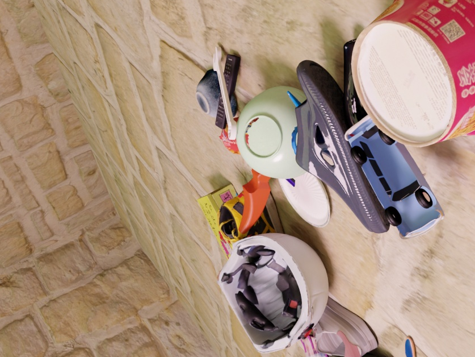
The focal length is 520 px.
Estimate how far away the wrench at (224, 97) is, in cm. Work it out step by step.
Edge pixels: (215, 46), (232, 140)
True size across the line of sight ≈ 16.7 cm
Apparent size = √((232 − 215)² + (140 − 46)²) = 96 px
Depth = focal length × true size ÷ apparent size = 520 × 16.7 ÷ 96 = 90.5 cm
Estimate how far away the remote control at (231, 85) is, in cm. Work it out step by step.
Edge pixels: (236, 54), (223, 129)
True size across the line of sight ≈ 14.1 cm
Apparent size = √((236 − 223)² + (129 − 54)²) = 76 px
Depth = focal length × true size ÷ apparent size = 520 × 14.1 ÷ 76 = 96.5 cm
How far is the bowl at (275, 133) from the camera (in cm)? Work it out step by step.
Edge pixels: (277, 86), (277, 178)
True size across the line of sight ≈ 14.5 cm
Apparent size = 178 − 86 = 92 px
Depth = focal length × true size ÷ apparent size = 520 × 14.5 ÷ 92 = 82.0 cm
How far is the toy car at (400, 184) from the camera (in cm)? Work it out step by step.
Edge pixels: (362, 119), (425, 232)
True size across the line of sight ≈ 15.3 cm
Apparent size = √((425 − 362)² + (232 − 119)²) = 129 px
Depth = focal length × true size ÷ apparent size = 520 × 15.3 ÷ 129 = 61.7 cm
